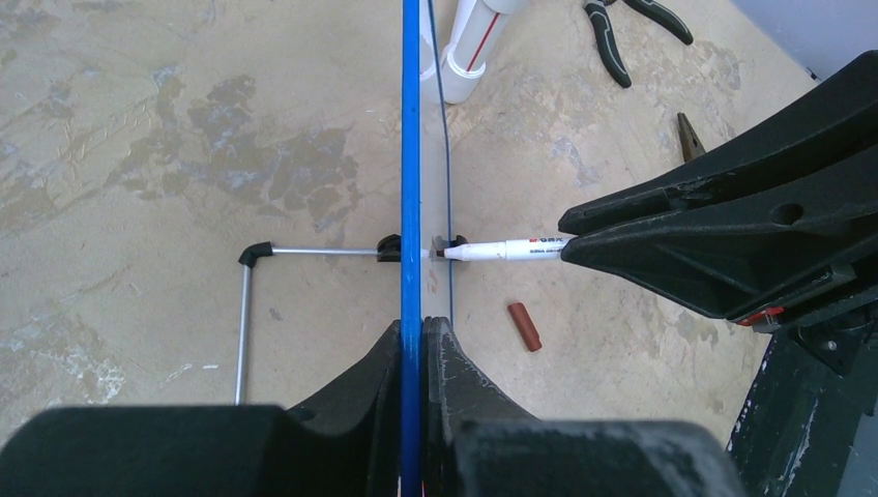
(1) If depth is the z coordinate along the optical axis, pointing away from the lens, is the depth of the white marker at <534, 249> higher than that of the white pipe at <470, 40>?
Solution: No
(2) On a round trip from its current spot to the white marker at <534, 249> and back, does the gripper's outbound leg head left in the camera view?
Solution: No
(3) If the camera's view of one object were obstructed by the other after lining them up, which would be getting obstructed, the white pipe at <470, 40> or the white marker at <534, 249>?
Solution: The white pipe
